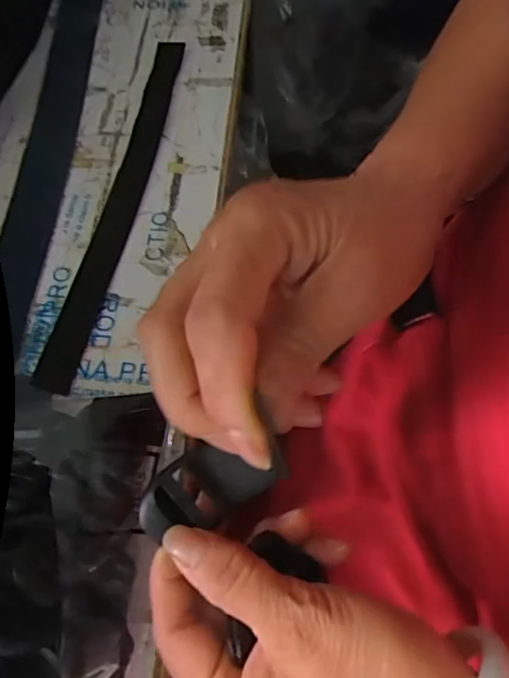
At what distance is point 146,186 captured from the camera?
0.403 m

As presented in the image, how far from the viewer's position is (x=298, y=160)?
2.760ft

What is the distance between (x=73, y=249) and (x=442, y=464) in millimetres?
277

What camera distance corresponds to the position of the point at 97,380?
1.110 ft

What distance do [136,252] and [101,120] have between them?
133 millimetres

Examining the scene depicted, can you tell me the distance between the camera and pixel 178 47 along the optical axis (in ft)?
1.499

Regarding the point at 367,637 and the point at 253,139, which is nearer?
the point at 367,637

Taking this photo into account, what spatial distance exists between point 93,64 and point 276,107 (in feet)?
1.231

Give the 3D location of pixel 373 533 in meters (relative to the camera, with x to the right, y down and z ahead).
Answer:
(0.071, 0.116, 0.322)

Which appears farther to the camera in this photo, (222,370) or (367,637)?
(367,637)

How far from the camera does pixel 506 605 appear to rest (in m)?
0.244

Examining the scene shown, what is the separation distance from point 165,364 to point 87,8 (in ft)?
1.541

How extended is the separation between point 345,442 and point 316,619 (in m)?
0.160

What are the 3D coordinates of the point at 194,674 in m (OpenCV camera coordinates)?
(-0.022, 0.122, 0.197)

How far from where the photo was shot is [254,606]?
195mm

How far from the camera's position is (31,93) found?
446 mm

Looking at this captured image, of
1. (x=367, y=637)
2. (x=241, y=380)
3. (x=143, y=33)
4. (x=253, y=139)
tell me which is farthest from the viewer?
(x=253, y=139)

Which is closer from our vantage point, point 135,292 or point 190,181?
point 135,292

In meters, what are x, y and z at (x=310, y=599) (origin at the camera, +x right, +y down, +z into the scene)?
(0.020, 0.093, 0.193)

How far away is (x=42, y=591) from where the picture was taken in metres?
0.248

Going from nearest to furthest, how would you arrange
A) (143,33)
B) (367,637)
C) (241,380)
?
(241,380)
(367,637)
(143,33)

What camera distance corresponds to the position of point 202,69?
0.453 m

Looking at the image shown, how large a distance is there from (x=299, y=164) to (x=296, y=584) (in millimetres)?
745
